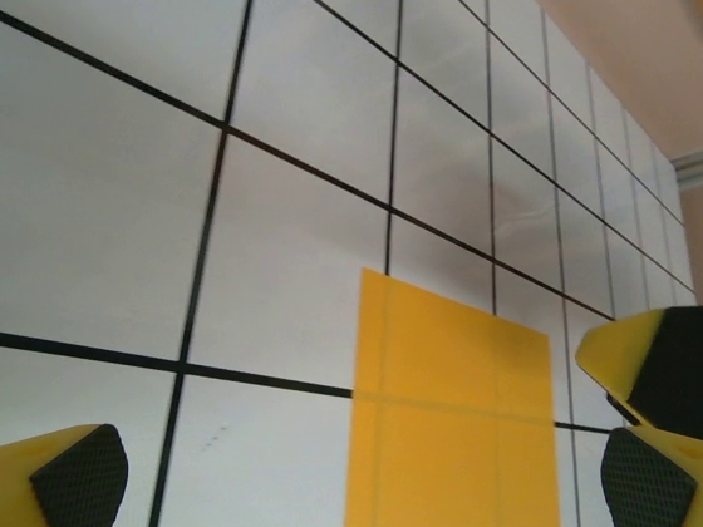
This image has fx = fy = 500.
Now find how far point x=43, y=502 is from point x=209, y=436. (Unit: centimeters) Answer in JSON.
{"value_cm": 10.7}
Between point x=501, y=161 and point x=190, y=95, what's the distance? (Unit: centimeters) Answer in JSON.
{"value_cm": 24.3}
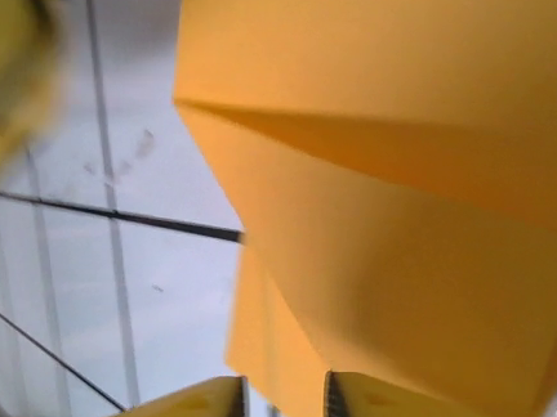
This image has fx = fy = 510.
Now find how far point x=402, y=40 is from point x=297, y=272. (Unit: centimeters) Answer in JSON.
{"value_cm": 6.7}
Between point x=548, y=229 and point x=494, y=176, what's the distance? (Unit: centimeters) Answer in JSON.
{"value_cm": 1.4}
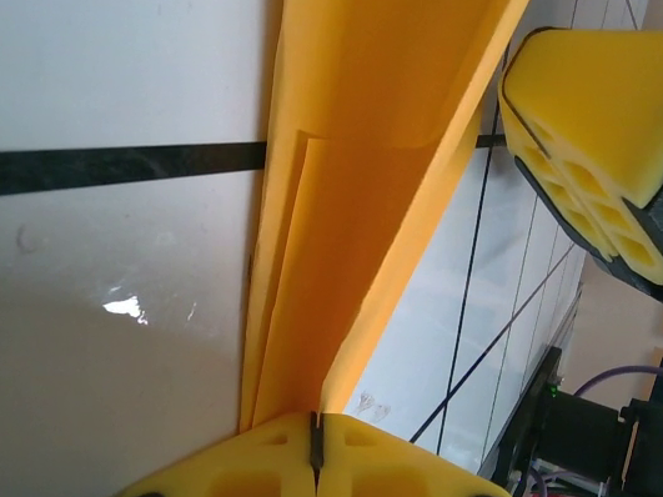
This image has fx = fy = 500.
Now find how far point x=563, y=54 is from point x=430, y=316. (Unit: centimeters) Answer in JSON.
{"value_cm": 8.2}
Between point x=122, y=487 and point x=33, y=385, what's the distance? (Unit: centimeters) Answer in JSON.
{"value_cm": 2.2}
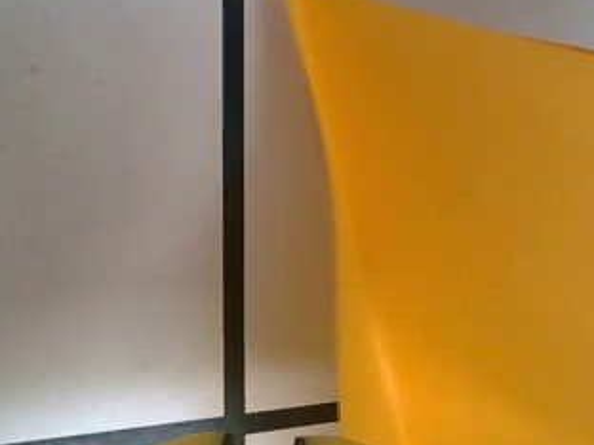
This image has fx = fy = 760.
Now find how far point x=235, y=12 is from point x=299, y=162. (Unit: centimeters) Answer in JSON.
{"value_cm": 2.9}
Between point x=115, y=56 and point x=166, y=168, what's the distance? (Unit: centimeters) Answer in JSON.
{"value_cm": 2.0}
